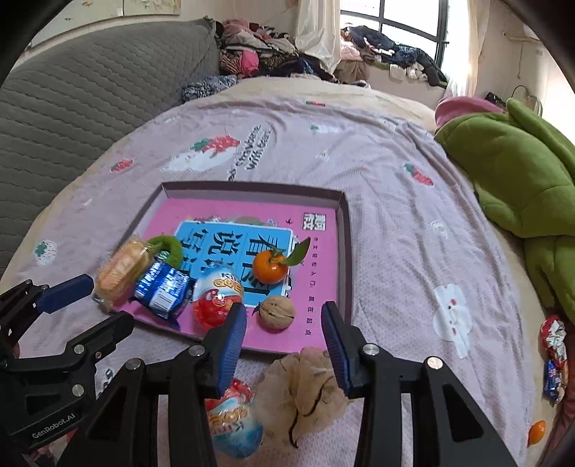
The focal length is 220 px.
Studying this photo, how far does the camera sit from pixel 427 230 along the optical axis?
293 millimetres

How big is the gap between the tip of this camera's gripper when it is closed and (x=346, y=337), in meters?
0.048

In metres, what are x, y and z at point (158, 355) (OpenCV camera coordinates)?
(-0.134, 0.109, 0.185)

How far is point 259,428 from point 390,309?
0.597 feet

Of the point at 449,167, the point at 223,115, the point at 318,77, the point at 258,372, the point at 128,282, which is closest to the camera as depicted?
the point at 258,372

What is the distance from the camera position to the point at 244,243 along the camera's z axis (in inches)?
10.98

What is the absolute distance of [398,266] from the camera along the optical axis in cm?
25.8

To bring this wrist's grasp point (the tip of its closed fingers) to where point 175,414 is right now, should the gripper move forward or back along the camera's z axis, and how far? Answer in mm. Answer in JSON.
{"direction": "back", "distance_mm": 83}

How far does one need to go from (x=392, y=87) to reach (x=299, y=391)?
2.782 metres

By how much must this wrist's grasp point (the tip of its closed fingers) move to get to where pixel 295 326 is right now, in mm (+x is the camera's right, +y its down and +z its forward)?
(9, 39, 84)

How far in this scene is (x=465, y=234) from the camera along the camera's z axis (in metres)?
0.288

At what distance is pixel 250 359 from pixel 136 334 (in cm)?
13.7

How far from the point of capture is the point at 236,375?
7.16 inches

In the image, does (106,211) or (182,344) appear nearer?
(182,344)

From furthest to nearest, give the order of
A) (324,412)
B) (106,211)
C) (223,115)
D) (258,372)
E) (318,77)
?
(318,77)
(223,115)
(106,211)
(258,372)
(324,412)

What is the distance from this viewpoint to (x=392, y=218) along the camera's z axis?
30.8 cm

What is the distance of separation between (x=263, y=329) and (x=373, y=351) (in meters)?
0.152

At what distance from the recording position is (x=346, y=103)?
743 millimetres

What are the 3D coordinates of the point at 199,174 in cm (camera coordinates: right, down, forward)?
(-16.2, -14.5, 37.6)

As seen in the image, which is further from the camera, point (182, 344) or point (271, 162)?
point (271, 162)

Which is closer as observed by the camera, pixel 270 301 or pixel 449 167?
pixel 270 301

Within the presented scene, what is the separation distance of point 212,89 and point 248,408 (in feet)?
4.199

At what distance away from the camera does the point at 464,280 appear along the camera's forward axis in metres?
0.237

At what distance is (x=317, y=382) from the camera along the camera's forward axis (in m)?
0.125

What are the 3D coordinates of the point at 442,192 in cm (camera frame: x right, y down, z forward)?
(31.9, -12.1, 35.6)

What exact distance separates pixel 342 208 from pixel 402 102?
1154mm

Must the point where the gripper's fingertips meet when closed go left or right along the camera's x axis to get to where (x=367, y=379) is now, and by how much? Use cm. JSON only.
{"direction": "right", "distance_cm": 2.9}
